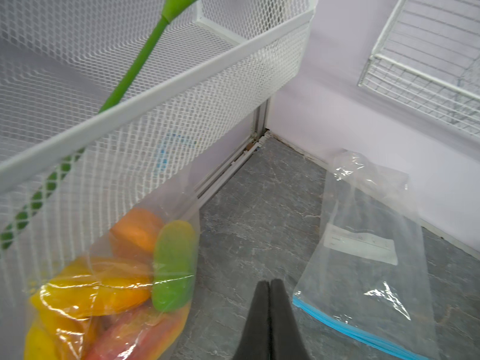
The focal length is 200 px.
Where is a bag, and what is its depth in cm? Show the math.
Location: (363, 288)
Endpoints: (361, 341), (407, 175)
Apparent size = sqrt((407 - 361)**2 + (341 - 175)**2) = 172 px
Physical size ~ 33.0 cm
Distance = focal length * physical size / apparent size = 200 * 33.0 / 172 = 38.4 cm
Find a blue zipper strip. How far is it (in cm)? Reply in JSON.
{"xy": [373, 340], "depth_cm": 32.7}
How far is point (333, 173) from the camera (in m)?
0.510
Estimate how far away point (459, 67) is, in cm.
30.3
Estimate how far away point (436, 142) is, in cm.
38.5
